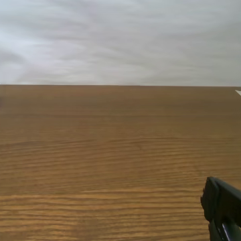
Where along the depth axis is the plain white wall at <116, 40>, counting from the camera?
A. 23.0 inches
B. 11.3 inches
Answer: A. 23.0 inches
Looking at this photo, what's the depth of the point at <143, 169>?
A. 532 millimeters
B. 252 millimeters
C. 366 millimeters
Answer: C. 366 millimeters
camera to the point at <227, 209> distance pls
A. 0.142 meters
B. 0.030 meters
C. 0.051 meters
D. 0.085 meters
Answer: D. 0.085 meters
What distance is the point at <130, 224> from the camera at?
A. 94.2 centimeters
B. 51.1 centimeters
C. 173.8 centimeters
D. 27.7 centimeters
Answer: D. 27.7 centimeters
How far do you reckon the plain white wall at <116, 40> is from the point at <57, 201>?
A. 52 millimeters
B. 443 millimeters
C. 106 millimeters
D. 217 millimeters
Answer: B. 443 millimeters
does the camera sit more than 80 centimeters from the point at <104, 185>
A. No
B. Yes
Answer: A. No
